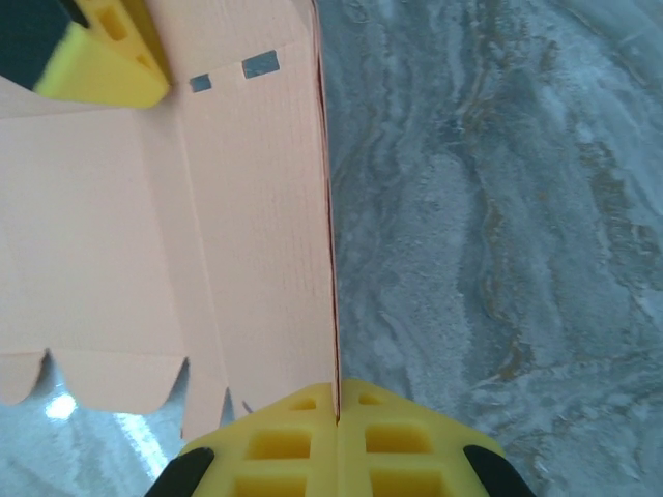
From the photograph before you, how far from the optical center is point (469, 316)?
280 millimetres

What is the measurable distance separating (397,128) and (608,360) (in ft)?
0.73

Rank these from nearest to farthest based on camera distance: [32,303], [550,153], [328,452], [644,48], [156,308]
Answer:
[328,452], [156,308], [32,303], [550,153], [644,48]

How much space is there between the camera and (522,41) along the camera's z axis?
0.32 metres

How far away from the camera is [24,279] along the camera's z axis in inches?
9.00

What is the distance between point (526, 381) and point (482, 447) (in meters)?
0.24

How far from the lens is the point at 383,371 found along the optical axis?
0.27 meters

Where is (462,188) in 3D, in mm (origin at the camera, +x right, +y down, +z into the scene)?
(95, -44, 297)

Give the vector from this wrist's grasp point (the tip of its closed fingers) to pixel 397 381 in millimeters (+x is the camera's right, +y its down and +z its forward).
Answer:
(42, 53, 177)

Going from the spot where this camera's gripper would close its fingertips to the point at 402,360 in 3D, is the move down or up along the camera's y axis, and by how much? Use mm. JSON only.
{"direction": "down", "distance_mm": 40}

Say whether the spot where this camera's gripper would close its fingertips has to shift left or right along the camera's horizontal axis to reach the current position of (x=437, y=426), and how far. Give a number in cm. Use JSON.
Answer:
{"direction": "right", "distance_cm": 1.7}

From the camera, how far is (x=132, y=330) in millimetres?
220

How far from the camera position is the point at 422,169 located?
29.8 cm

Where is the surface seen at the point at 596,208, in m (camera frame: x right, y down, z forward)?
(0.196, -0.030, 0.298)

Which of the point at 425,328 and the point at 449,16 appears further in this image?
the point at 449,16

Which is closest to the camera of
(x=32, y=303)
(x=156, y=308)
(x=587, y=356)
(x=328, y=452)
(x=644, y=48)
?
(x=328, y=452)

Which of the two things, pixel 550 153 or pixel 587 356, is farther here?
pixel 550 153

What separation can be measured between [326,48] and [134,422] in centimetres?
30.0

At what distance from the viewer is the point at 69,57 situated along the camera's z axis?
0.421 feet

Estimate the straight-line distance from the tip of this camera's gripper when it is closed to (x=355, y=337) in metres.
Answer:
0.18

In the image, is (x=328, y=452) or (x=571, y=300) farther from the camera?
(x=571, y=300)

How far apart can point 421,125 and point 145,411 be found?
27.4 centimetres

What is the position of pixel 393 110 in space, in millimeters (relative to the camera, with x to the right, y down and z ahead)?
(46, -105, 305)

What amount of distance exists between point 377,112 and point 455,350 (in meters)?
0.18

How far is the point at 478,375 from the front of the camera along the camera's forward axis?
27.3cm

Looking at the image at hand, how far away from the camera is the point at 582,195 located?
0.30 m

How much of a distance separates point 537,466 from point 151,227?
0.28 metres
